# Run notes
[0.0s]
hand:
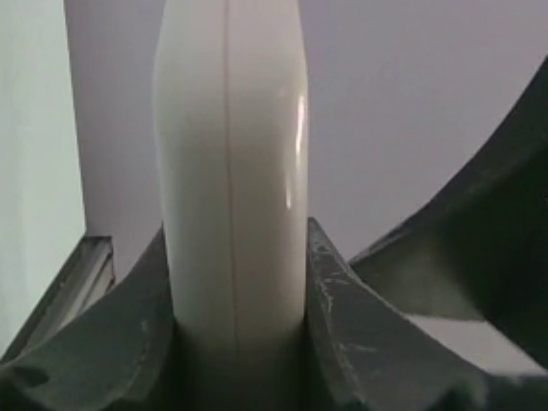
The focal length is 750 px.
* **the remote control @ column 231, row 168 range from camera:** 8.2 centimeters.
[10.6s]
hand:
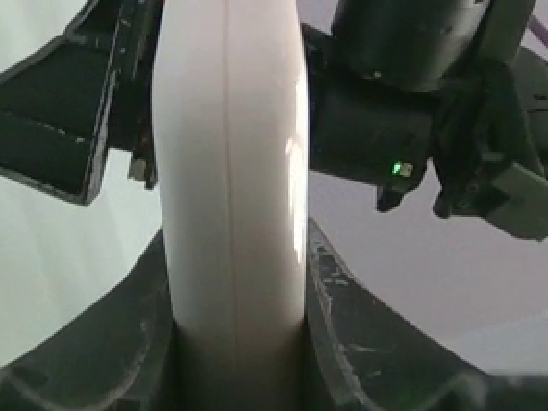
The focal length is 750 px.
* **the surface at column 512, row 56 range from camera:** 30.8 centimeters.
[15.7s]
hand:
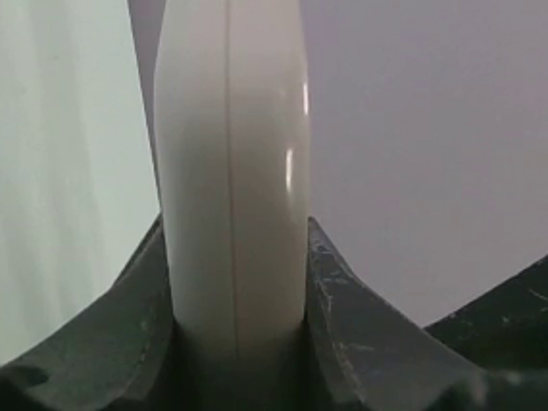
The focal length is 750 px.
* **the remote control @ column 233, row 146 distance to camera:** 8.0 centimeters.
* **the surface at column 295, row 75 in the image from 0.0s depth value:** 8.3 centimeters.
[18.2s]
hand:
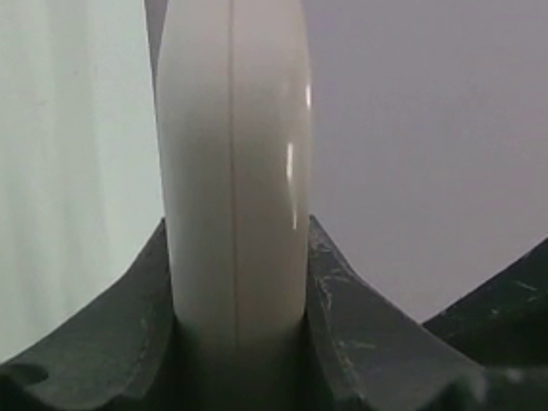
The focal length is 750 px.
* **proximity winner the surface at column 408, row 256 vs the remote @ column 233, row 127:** The remote @ column 233, row 127.
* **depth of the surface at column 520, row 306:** 17.5 centimeters.
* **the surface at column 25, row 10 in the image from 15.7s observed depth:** 43.8 centimeters.
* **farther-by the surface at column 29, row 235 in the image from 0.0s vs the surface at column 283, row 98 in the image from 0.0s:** 47.2 centimeters.
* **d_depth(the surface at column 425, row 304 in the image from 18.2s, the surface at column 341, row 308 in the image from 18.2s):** 67.5 centimeters.
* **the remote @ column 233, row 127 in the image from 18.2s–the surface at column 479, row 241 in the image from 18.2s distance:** 71.2 centimeters.
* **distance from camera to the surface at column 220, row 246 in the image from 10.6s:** 8.8 centimeters.
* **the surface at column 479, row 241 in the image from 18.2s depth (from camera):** 75.7 centimeters.
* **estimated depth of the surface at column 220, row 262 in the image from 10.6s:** 8.9 centimeters.
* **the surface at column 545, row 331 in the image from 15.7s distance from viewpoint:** 17.7 centimeters.
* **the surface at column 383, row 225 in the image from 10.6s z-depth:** 83.5 centimeters.
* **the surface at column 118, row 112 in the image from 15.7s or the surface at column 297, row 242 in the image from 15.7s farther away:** The surface at column 118, row 112 in the image from 15.7s.
